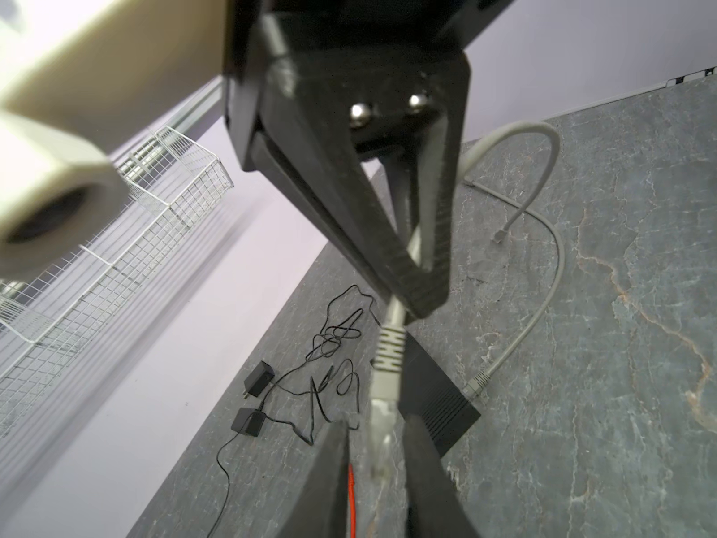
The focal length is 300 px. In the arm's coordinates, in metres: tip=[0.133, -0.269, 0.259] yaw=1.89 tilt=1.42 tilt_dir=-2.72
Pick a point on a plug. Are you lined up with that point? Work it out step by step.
Plug: pixel (385, 386)
Spot straight below the gripper: (366, 440)
Offset right in the picture ≈ 0.012 m
Offset up in the picture ≈ 0.009 m
Picture right, in the arm's axes = (cos(yaw), sin(yaw)) = (cos(1.89), sin(1.89)) = (-0.314, 0.949)
Picture up, in the arm's axes = (-sin(yaw), cos(yaw)) = (-0.949, -0.314)
Move = offset right × picture right + offset up × picture up = 0.012 × (-0.314, 0.949) + 0.009 × (-0.949, -0.314) = (-0.012, 0.009) m
New position = tip + move = (0.133, -0.269) + (-0.012, 0.009) = (0.121, -0.260) m
Distance to move = √((-0.012)² + 0.009²) = 0.015 m
Lined up (within 0.02 m)? 0.015 < 0.02, so yes
